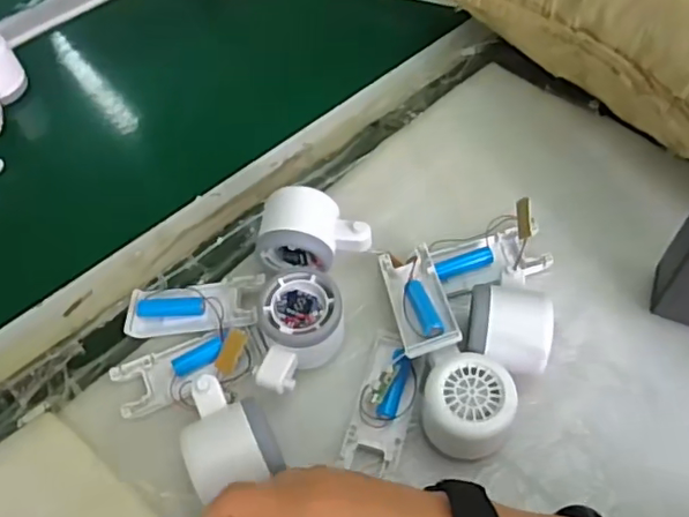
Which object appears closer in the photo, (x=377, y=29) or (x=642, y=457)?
(x=642, y=457)

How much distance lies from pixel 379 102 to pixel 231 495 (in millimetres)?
403

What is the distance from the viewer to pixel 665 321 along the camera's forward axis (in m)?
0.471

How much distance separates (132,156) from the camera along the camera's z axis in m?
0.765

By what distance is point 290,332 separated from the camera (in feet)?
1.422

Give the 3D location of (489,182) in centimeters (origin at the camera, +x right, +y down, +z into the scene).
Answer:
(12.6, -6.5, 55.5)

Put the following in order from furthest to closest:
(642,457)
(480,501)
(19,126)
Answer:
1. (19,126)
2. (642,457)
3. (480,501)

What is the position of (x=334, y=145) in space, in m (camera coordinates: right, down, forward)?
(-0.009, -0.102, 0.584)

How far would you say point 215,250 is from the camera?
0.527m

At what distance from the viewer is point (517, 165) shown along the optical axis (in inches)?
22.39

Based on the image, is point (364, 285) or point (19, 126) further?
point (19, 126)

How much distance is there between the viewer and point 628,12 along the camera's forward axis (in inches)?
18.63

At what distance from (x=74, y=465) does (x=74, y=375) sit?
0.070m

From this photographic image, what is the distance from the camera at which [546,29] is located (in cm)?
53.3

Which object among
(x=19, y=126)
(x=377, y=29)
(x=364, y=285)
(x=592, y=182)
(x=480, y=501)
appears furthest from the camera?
(x=377, y=29)

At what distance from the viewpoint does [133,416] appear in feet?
1.465

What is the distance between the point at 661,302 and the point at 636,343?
35 mm

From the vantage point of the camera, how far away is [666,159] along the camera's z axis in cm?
55.3

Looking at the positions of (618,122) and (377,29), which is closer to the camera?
(618,122)

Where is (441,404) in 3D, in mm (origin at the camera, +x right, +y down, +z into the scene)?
(61, 92, 406)

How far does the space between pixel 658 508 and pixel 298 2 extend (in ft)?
2.435

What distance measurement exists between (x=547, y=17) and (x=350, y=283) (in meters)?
0.272
